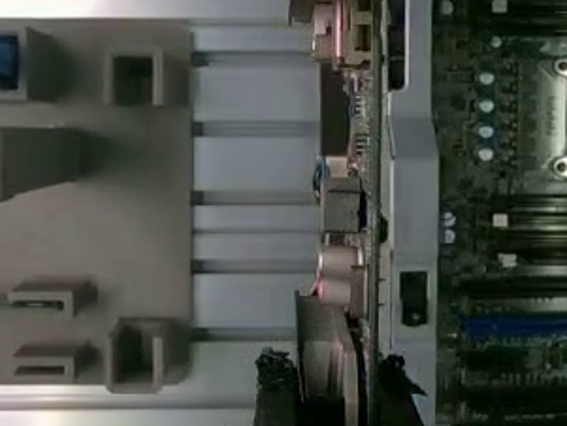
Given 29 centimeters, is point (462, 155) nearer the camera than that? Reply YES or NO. NO
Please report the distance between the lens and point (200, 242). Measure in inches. 17.0 inches
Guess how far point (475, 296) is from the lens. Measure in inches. 16.3 inches
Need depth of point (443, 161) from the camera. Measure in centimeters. 40.9 centimeters
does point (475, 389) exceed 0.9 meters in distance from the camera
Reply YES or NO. NO
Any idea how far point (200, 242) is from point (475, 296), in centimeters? 15.9 centimeters
